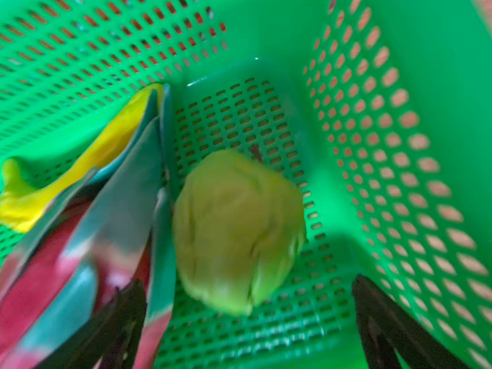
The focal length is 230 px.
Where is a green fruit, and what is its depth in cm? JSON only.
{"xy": [238, 234], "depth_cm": 10.4}
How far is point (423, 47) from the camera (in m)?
0.068
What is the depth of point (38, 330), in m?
0.086
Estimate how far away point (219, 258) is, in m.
0.103
